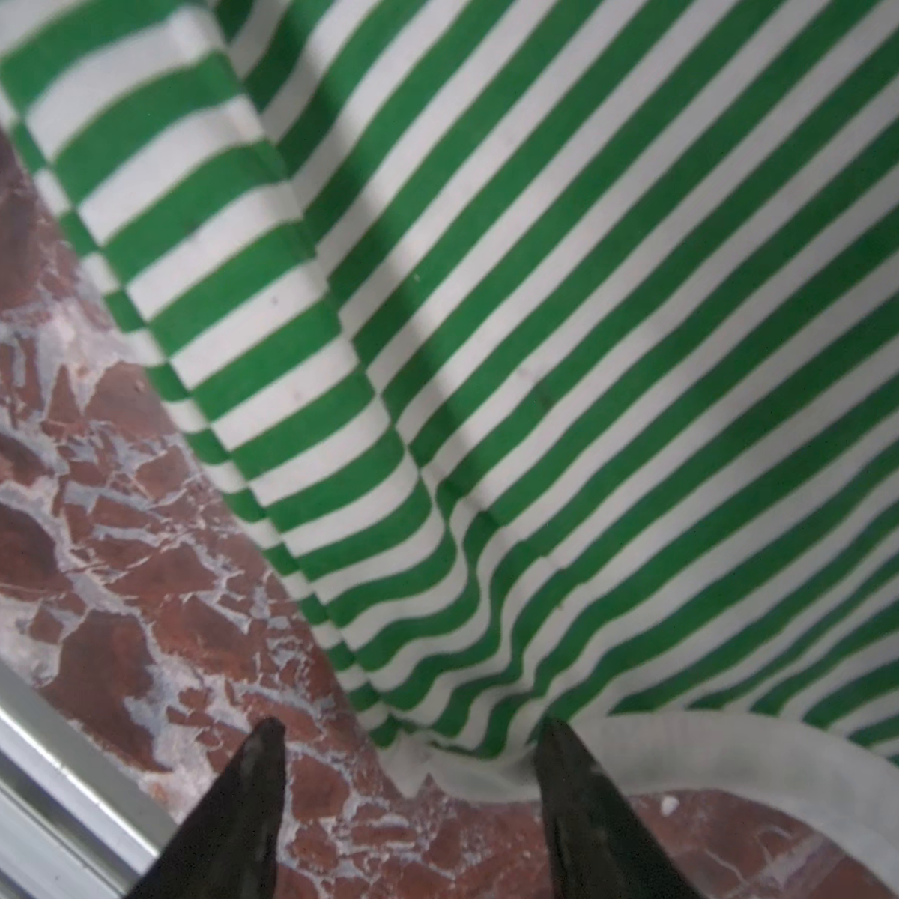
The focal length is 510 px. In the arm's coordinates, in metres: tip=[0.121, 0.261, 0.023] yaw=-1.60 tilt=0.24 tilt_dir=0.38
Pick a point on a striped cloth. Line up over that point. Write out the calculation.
Striped cloth: at (630, 320)
Spot straight below the gripper: (401, 719)
Gap right in the picture ≈ 0.039 m
Gap up in the picture ≈ 0.071 m
Picture right, in the arm's axes = (cos(yaw), sin(yaw)) = (cos(-1.60), sin(-1.60)) = (-0.029, -1.000)
Picture up, in the arm's axes = (-sin(yaw), cos(yaw)) = (1.000, -0.029)
Move = gap right × picture right + gap up × picture up = 0.039 × (-0.029, -1.000) + 0.071 × (1.000, -0.029) = (0.070, -0.041) m
Target = tip + move = (0.121, 0.261) + (0.070, -0.041) = (0.191, 0.220) m
Length of the move = √(0.070² + (-0.041)²) = 0.081 m
Lined up before moving (within 0.02 m)? 0.081 ≥ 0.02, so no
